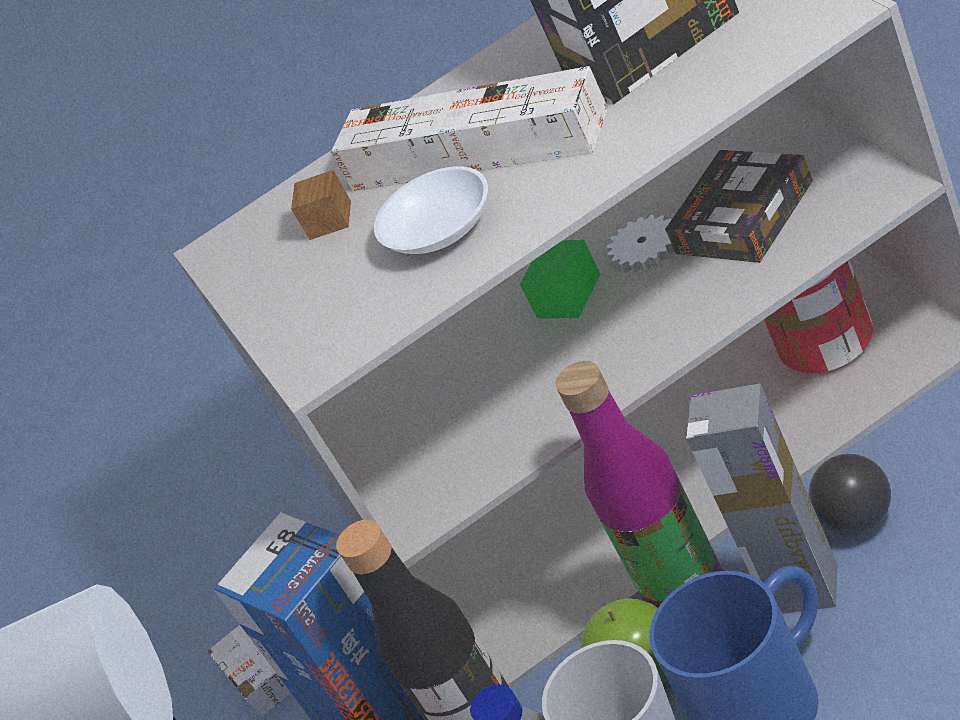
Give the depth of the block at [321, 205] relative to the camera.
1.28 meters
How much distance separates the camera from the ball at [850, 494]?
1.29 meters
Estimate how far the gear at [640, 245] lies from the ball at [850, 494] in the physical scene.
0.24 meters
When you look at this photo, can you tell me which of the two, the gear at [640, 245] or the surface at [201, 132], is positioned farther away from the camera that took it?
The surface at [201, 132]
Depth of the bowl at [432, 210] from the viewer?
1.25 meters
Report the depth value at the surface at [738, 376].
1.48 meters
